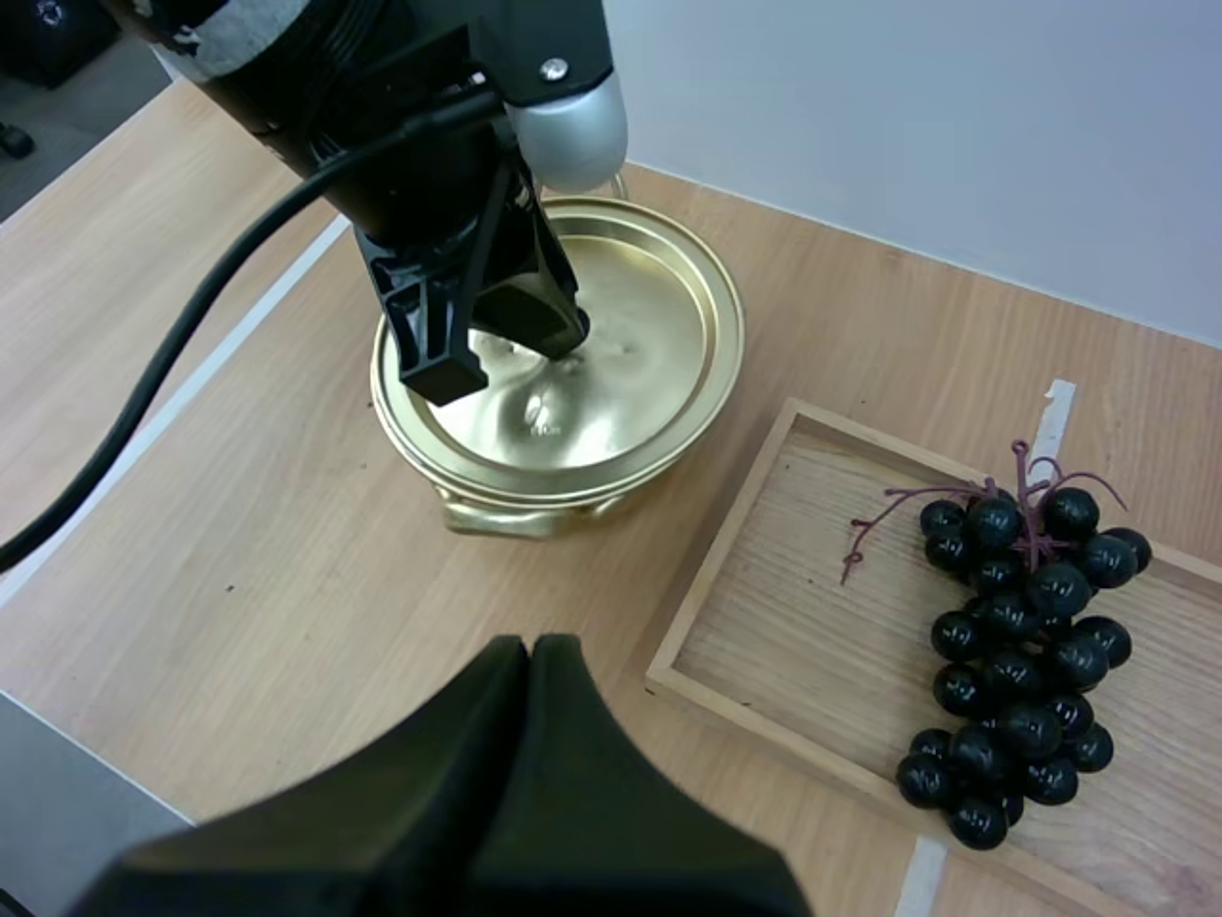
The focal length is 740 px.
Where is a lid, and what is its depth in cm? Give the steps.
Pixel: (569, 430)
Opposite edges: (421, 470), (713, 256)
Size in the image = sqrt((713 - 421)**2 + (470 - 256)**2) = 362 px
Actual size ~ 17.1 cm
Depth = focal length * actual size / size in the image = 740 * 17.1 / 362 = 35.0 cm
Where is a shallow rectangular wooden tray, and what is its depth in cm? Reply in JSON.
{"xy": [812, 663], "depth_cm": 32.8}
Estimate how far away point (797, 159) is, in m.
0.44
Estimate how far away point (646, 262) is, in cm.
36.4
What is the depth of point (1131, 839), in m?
0.29
